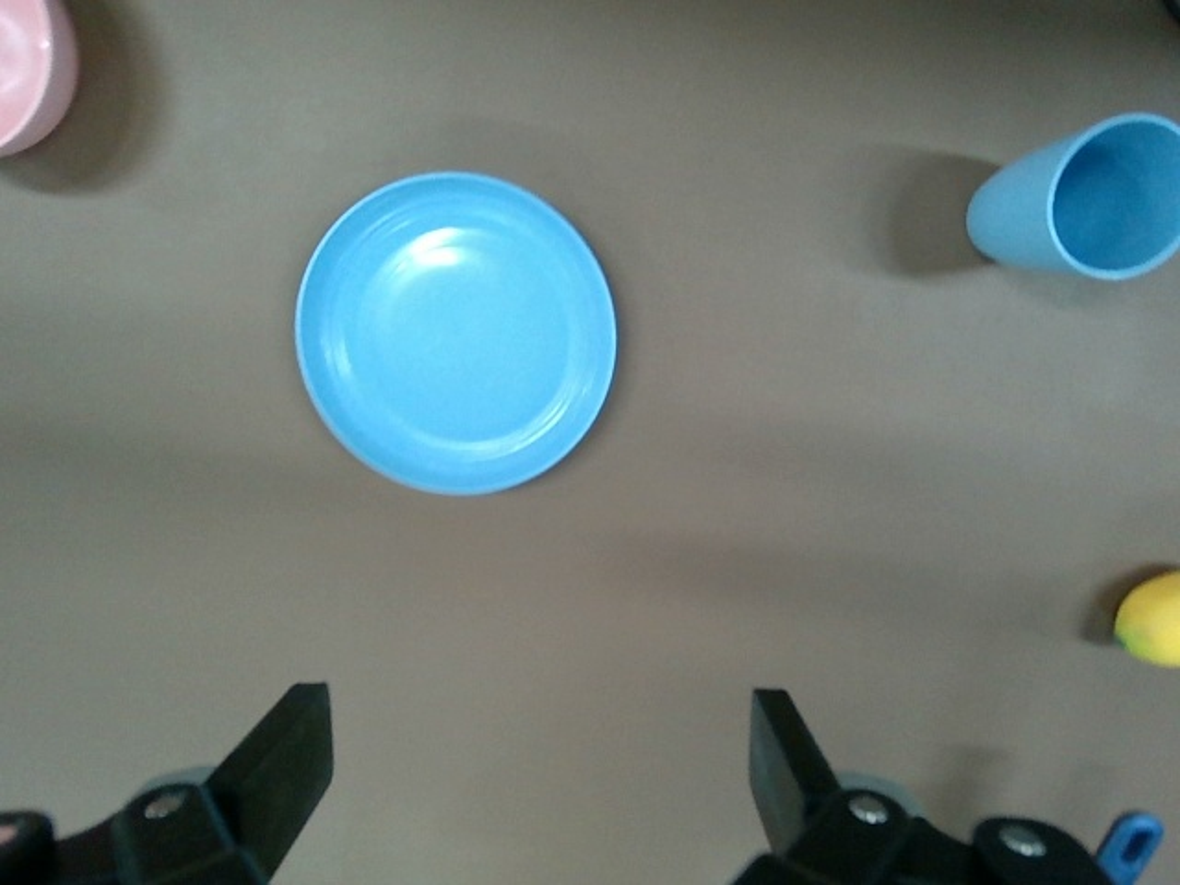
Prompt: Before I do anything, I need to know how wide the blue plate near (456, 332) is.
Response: ~20.1 cm

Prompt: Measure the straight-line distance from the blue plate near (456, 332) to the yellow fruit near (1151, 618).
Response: ~50.7 cm

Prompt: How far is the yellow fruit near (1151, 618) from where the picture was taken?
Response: ~48.1 cm

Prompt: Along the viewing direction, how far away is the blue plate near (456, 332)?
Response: ~46.3 cm

